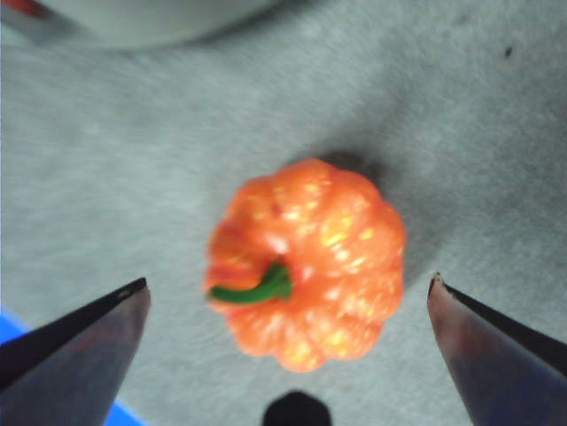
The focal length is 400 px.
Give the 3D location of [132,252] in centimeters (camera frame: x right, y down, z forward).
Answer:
(-8.2, 2.1, 20.8)

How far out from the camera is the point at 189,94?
0.196m

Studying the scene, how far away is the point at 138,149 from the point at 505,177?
0.576 ft

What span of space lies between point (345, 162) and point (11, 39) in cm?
13.8

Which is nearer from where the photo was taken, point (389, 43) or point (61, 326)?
point (61, 326)

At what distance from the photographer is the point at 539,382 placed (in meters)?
0.084

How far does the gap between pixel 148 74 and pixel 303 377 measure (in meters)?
0.170

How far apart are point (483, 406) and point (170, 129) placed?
0.171 metres

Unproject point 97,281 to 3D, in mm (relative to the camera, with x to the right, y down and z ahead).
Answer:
(-102, 37, 212)

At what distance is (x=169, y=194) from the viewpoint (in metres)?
0.202

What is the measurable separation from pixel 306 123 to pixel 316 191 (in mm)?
57

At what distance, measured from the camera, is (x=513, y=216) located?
0.183 meters

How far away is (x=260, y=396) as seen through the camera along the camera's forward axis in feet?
0.683

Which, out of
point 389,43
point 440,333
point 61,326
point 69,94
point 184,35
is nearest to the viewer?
point 61,326

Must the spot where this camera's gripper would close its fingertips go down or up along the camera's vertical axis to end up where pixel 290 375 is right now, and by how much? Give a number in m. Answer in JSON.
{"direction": "down", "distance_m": 0.058}

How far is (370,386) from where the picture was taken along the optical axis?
20.0 centimetres

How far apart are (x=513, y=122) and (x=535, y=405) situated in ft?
0.434

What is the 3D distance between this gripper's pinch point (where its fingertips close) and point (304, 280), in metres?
0.012

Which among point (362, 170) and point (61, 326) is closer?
point (61, 326)

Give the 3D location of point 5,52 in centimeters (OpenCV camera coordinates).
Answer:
(-14.8, -8.2, 20.7)

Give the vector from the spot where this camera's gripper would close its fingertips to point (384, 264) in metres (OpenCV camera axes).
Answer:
(0.033, -0.007, 0.008)

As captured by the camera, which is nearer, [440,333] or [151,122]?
[440,333]

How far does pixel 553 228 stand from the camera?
181mm

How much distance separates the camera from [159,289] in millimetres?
208

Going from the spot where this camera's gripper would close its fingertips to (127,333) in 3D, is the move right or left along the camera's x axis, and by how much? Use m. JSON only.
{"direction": "left", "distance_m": 0.046}

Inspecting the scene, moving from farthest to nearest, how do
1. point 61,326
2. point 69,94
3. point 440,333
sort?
point 69,94 > point 440,333 > point 61,326

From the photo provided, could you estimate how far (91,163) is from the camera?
20.6 centimetres
